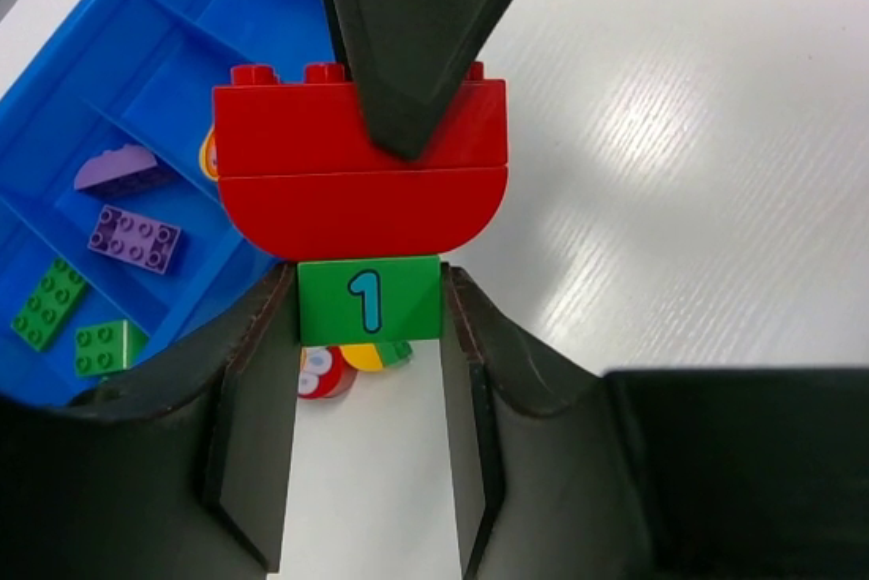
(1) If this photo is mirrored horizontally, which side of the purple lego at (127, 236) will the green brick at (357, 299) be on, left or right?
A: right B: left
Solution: B: left
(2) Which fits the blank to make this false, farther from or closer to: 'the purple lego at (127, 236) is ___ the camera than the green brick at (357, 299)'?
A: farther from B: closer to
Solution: B: closer to
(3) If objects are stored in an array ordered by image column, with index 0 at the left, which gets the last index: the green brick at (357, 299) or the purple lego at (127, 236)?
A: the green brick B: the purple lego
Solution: A: the green brick
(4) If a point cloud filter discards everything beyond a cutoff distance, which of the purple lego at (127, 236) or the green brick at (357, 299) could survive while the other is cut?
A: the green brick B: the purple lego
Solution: A: the green brick
